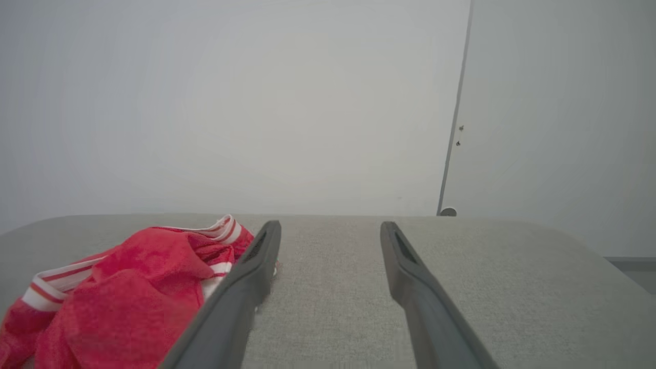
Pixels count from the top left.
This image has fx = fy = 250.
Input: The spot at (428, 63) is less than 20 centimetres from camera, true? Return JSON.
Output: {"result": false}
Input: the camera and the garment at (128, 292) less than 30 centimetres apart? Return JSON.
Output: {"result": true}
Input: farther from camera: the spot at (286, 285) or the spot at (184, 311)? Return JSON.
Output: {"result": "spot at (286, 285)"}
Input: Which of the spot at (368, 158) and the spot at (543, 352) is at the greater distance from the camera? Return JSON.
Output: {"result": "spot at (368, 158)"}
Input: Need to know if the spot at (295, 236) is further from the camera than the spot at (332, 17). Return JSON.
Output: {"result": false}
